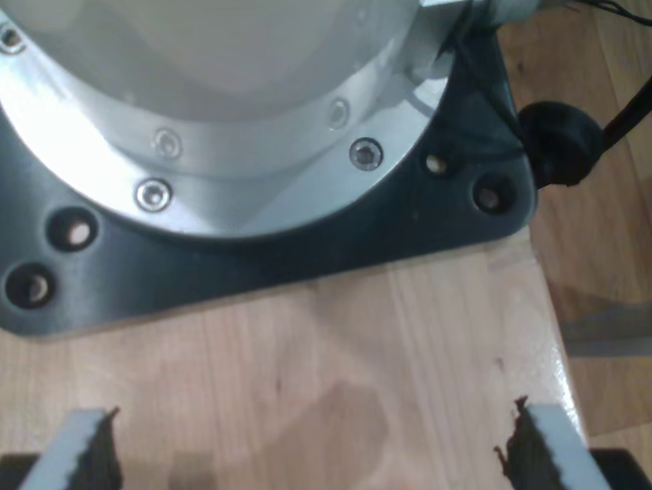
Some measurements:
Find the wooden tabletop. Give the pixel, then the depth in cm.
(339, 360), 18.2 cm

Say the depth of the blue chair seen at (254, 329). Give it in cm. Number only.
No blue chair visible.

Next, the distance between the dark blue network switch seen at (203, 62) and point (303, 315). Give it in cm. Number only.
Not in frame.

